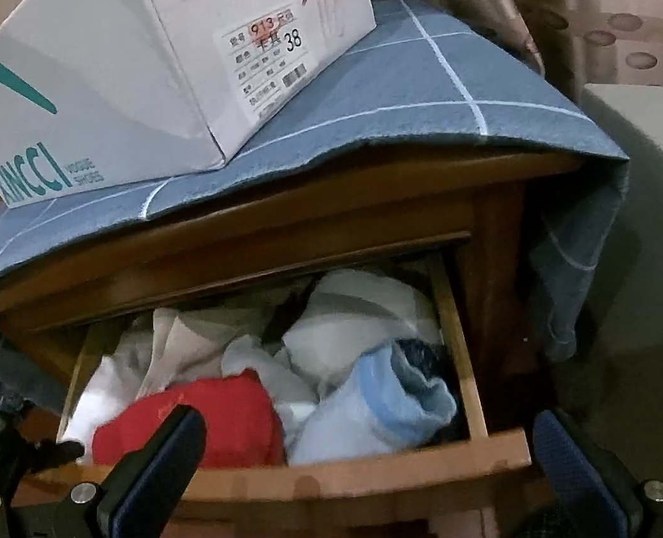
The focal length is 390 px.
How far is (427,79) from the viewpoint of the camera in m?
0.160

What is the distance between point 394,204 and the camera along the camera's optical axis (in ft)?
0.636

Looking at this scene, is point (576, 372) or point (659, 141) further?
point (576, 372)

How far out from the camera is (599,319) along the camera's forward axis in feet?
0.820

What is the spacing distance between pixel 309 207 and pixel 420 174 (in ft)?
0.148

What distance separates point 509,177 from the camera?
144mm

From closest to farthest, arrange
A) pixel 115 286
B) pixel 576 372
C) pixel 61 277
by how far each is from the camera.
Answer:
pixel 61 277 → pixel 115 286 → pixel 576 372

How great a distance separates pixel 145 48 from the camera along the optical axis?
0.115 metres

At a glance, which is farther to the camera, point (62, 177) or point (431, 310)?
point (431, 310)

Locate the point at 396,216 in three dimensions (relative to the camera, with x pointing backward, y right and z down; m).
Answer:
(-0.200, 0.033, -0.028)

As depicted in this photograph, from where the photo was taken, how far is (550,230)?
0.594ft

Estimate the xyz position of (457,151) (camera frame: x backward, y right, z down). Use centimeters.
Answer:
(-14.3, 4.9, -4.7)

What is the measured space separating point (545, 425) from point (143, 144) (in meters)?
0.182

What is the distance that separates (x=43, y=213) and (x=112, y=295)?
7.6 centimetres

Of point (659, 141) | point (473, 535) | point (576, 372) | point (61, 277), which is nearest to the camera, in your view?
point (659, 141)

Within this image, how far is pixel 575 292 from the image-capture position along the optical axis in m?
0.178

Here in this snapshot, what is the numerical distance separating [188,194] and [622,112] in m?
0.232

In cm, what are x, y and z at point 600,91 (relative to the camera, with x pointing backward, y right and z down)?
(-19.2, 17.2, -12.2)

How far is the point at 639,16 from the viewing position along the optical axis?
24.3 cm

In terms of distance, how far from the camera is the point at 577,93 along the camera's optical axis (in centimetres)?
34.9

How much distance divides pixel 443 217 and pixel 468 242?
27 mm

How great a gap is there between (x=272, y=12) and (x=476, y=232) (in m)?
0.161

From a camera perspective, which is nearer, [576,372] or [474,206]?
[474,206]
